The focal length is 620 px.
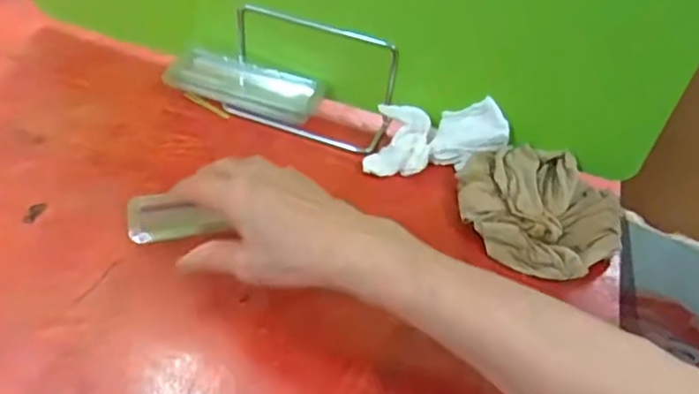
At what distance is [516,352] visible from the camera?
1.071ft

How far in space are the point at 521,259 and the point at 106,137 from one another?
1.189ft

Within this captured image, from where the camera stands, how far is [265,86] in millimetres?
582

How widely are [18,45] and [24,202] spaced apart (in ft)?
0.694

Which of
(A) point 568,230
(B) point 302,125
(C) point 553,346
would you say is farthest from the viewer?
(B) point 302,125

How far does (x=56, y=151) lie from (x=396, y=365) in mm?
335

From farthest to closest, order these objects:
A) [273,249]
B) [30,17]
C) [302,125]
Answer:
[30,17]
[302,125]
[273,249]

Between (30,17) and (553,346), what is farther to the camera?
(30,17)

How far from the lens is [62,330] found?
0.406 meters

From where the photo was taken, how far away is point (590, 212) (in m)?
0.476

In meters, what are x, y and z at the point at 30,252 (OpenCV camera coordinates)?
(-0.230, 0.040, 0.450)

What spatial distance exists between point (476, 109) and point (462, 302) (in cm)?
23.9

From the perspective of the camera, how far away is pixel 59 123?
0.548 m

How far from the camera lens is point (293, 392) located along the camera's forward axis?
0.390m

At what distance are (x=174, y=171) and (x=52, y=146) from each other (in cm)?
10.8

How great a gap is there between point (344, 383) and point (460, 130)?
0.796ft

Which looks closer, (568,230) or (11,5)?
(568,230)

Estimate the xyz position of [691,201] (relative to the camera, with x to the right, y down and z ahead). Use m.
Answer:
(0.582, 0.008, 1.061)

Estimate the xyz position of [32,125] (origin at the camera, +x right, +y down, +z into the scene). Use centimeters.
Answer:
(-27.6, -6.2, 54.2)

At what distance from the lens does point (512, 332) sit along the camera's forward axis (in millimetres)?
326

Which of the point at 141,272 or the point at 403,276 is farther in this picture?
the point at 141,272

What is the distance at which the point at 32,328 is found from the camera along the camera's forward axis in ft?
1.328

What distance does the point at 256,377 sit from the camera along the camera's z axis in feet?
1.299
